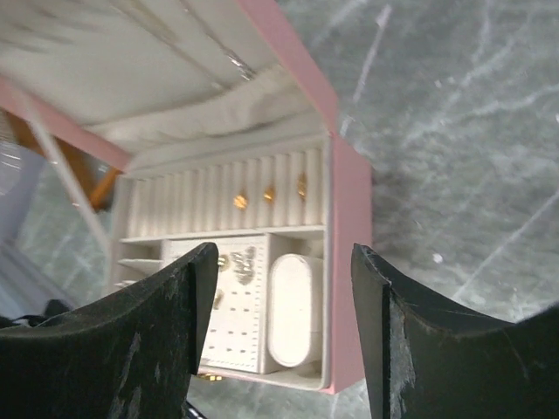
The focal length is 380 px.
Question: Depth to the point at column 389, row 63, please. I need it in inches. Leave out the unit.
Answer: 13.3

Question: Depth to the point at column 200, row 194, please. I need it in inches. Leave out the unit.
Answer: 13.1

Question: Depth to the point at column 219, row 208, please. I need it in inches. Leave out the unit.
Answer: 12.6

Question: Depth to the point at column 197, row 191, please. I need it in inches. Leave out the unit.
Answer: 13.2

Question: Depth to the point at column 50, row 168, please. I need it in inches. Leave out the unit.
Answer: 24.6

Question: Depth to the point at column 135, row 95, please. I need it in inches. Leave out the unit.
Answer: 11.5

